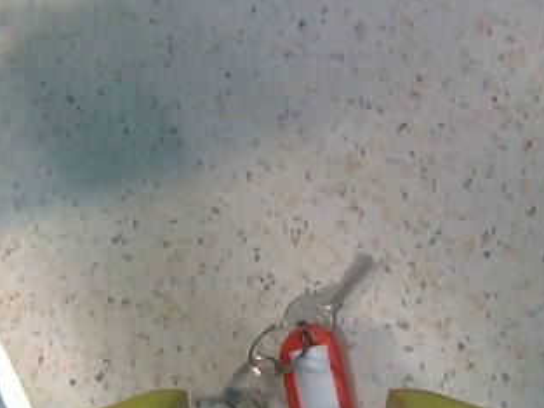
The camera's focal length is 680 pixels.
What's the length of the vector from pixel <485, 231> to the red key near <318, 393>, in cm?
I get 8.0 cm.
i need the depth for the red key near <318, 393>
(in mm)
I'd estimate 235 mm.
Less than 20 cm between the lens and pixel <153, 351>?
no
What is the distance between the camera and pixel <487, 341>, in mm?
Somewhere near 223 mm.
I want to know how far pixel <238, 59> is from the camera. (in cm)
Depth: 30.7 cm.
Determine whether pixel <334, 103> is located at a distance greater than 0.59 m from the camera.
no
